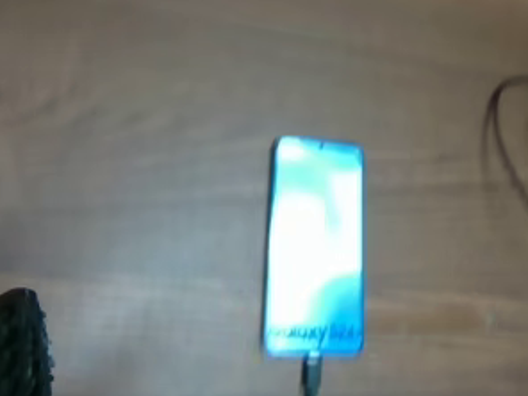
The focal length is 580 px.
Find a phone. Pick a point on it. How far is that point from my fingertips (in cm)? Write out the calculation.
Where the fingertips would meet: pixel (320, 320), depth ~ 9.5 cm
Phone: pixel (314, 257), depth ~ 43.3 cm
Ahead = object depth - fingertip depth = 43.3 - 9.5 = 33.8 cm
Right of the fingertips ~ -0.7 cm
Down from the fingertips ~ 7.3 cm
Total distance = sqrt(ahead**2 + right**2 + down**2) = sqrt(33.8**2 + (-0.7)**2 + 7.3**2) = 34.6 cm
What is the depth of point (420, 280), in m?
0.468
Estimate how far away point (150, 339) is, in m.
0.378
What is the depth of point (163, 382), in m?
0.372
